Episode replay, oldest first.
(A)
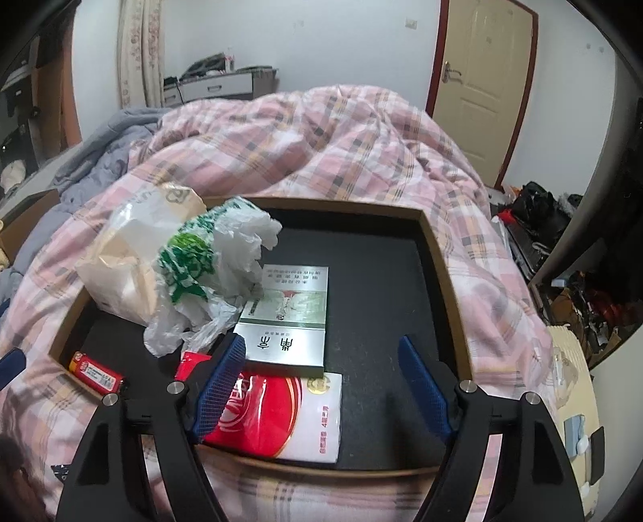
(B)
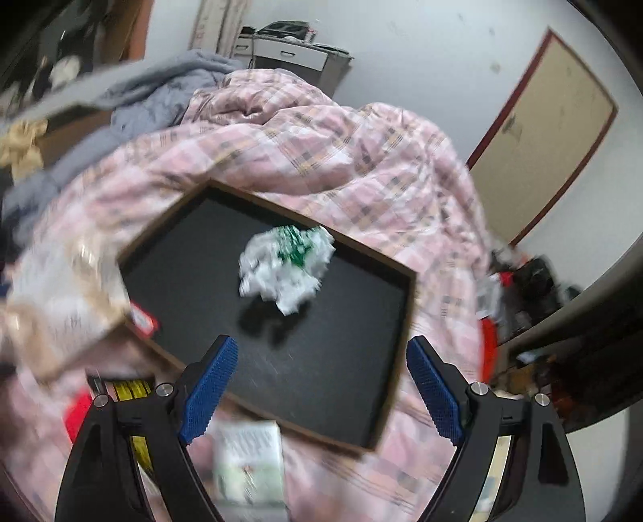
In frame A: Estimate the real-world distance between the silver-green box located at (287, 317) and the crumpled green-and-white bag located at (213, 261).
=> 0.05 m
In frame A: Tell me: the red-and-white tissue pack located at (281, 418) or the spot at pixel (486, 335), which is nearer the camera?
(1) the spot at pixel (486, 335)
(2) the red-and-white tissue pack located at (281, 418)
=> 2
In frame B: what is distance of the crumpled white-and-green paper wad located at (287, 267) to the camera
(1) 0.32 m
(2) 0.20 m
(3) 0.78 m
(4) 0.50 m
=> 2
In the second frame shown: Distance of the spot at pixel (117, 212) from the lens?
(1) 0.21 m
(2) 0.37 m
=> 1
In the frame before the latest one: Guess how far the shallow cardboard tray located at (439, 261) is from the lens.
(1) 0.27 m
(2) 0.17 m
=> 2
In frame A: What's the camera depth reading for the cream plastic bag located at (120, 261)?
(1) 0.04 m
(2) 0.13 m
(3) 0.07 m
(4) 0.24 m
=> 2
